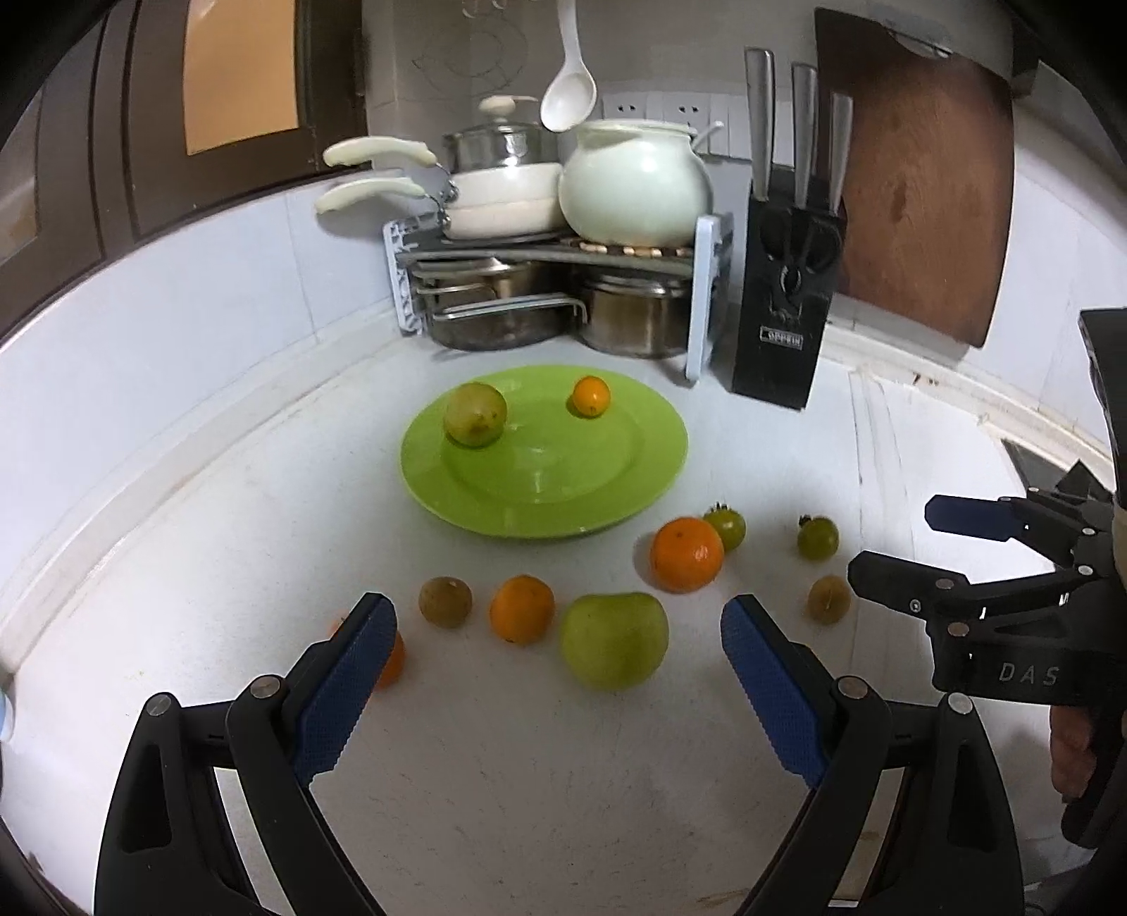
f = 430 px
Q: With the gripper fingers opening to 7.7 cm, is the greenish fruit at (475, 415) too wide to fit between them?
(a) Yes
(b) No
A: (b) No
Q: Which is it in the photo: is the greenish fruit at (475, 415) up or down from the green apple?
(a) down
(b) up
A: (b) up
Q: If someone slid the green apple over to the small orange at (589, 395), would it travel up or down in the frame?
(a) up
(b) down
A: (a) up
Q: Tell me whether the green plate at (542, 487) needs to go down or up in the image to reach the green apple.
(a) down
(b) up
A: (a) down
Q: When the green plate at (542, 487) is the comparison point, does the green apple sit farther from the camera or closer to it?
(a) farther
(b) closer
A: (b) closer
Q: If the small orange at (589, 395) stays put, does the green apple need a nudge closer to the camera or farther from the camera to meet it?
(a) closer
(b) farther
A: (b) farther
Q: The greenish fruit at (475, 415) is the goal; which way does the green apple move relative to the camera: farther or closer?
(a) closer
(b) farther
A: (b) farther
